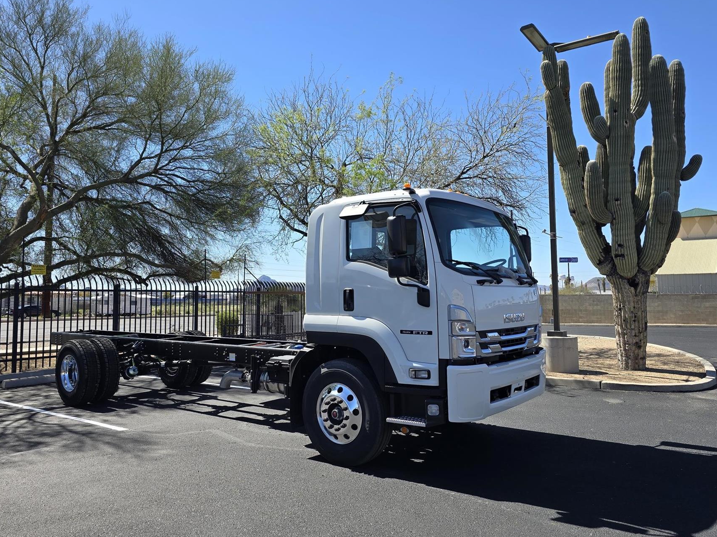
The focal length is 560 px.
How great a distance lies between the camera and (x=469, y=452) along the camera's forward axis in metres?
6.29

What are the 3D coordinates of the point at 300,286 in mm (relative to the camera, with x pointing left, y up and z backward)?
(1836, -559, -17937)

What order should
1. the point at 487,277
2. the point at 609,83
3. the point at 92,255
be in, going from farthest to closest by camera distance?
the point at 92,255 → the point at 609,83 → the point at 487,277

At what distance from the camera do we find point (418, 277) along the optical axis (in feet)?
17.9

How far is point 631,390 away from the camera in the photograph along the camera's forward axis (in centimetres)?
1009

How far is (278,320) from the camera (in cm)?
1780

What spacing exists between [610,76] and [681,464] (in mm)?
9228

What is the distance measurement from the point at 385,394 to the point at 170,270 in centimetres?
1212

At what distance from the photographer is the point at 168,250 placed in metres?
16.1

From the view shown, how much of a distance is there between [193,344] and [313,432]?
9.71 ft

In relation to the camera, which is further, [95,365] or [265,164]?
[265,164]

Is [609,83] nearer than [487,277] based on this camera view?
No

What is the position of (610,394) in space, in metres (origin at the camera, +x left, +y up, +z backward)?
(-4.37, -2.18, -9.85)

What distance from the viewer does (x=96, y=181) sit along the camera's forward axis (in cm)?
1535

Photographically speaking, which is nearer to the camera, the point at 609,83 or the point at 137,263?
the point at 609,83

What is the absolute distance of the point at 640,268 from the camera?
38.7 ft

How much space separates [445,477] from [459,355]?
47.9 inches

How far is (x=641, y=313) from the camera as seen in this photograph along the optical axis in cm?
1191

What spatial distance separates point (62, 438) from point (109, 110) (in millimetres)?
10739

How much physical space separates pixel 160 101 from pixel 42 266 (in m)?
5.19

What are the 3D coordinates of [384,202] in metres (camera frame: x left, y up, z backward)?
(-0.28, 0.69, -5.91)

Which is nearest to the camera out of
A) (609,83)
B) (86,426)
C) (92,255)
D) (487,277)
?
(487,277)

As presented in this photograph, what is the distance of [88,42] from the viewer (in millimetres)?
14518
